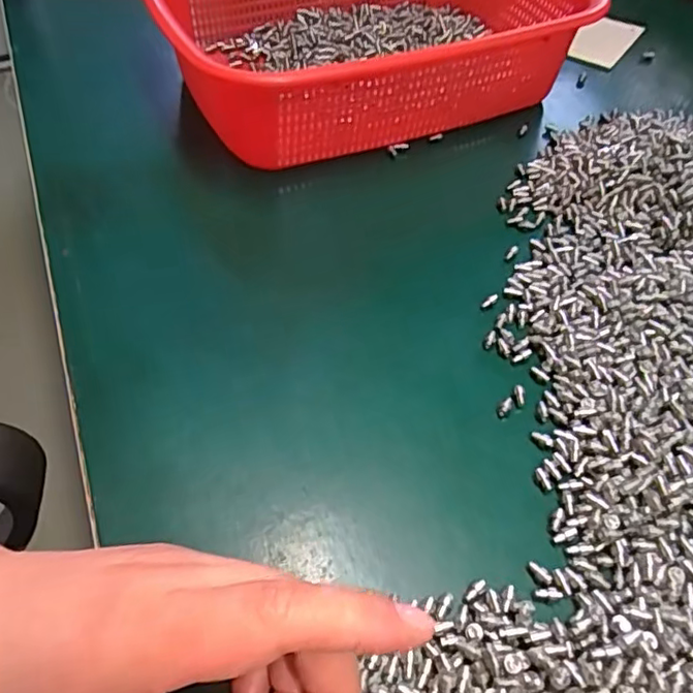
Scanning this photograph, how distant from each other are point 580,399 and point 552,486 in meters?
0.047

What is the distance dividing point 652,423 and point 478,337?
0.087m

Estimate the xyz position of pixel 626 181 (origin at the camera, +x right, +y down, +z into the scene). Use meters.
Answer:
(0.170, -0.100, 0.375)

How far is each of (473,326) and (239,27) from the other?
336mm

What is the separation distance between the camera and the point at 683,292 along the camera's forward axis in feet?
1.074

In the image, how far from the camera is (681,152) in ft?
1.227

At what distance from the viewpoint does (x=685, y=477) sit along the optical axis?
0.259 meters

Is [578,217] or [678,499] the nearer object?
[678,499]

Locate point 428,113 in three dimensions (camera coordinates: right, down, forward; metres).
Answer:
(0.052, -0.151, 0.396)

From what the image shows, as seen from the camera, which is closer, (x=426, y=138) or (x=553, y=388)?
(x=553, y=388)

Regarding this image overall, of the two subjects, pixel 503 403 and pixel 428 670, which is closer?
pixel 428 670

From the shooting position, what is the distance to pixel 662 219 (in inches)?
14.21

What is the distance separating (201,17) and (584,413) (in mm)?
416

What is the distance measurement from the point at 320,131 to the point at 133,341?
17.0 centimetres

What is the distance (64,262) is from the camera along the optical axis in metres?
0.328

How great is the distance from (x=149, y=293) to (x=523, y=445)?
205 millimetres

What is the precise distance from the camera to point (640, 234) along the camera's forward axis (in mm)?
359

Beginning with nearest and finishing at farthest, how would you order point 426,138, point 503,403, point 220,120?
point 503,403, point 220,120, point 426,138

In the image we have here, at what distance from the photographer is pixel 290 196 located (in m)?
0.388

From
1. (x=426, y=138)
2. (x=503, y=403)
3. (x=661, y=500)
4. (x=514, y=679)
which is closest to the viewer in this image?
(x=514, y=679)

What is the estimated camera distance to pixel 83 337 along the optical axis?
1.007ft

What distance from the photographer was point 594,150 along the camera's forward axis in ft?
1.317

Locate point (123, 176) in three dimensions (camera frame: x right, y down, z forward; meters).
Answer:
(-0.149, -0.114, 0.406)
